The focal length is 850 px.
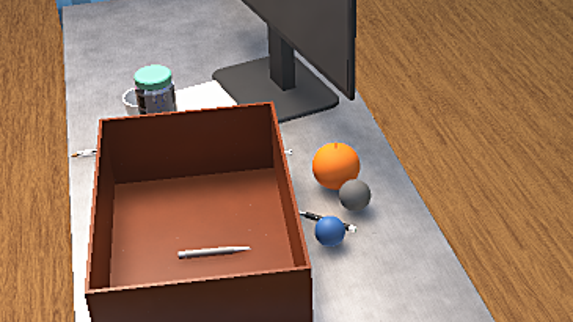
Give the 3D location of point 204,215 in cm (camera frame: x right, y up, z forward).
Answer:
(-12.1, -8.2, 124.7)

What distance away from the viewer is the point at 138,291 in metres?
0.956

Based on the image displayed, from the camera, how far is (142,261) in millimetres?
1168

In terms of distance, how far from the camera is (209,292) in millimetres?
971

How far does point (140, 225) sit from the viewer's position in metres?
1.234

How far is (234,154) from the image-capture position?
1.320 meters

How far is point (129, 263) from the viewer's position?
116.6 centimetres

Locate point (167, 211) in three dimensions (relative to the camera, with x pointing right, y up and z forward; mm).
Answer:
(-178, -75, 1260)

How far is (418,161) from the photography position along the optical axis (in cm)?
277.2

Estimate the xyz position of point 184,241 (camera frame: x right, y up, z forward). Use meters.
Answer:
(-0.146, -0.114, 1.201)

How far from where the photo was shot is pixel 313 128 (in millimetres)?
1441

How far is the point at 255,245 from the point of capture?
1.187 metres

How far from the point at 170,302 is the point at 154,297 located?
0.064ft
